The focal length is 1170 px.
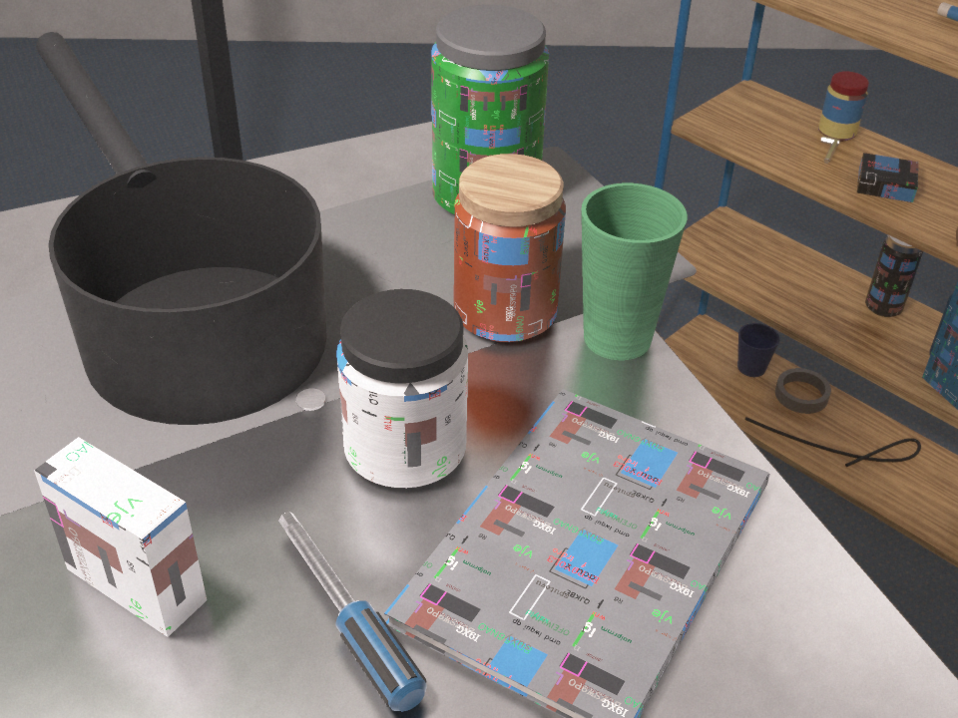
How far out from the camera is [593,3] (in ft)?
10.22

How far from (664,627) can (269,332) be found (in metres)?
0.30

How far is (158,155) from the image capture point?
8.965ft

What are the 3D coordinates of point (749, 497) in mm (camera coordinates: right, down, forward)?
(162, 83, 698)

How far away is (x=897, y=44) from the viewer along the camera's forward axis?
152.2 centimetres

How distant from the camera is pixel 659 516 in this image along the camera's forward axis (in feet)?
2.25

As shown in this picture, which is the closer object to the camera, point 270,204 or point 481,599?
point 481,599

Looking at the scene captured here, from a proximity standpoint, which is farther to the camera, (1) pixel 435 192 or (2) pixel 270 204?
(1) pixel 435 192

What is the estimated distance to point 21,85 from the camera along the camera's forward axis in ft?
9.73

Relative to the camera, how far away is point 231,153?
2.15 metres

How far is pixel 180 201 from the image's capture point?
0.82 meters

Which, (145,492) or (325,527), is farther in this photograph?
(325,527)

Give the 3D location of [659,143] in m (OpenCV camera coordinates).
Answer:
(0.435, -0.521, 2.822)

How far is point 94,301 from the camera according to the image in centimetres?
69.1

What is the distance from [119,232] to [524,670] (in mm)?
423

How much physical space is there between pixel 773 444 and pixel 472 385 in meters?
1.38

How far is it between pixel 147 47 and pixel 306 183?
7.878 feet

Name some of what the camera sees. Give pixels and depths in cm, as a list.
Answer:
- jar (485, 91): 84.0 cm
- cup (627, 265): 74.0 cm
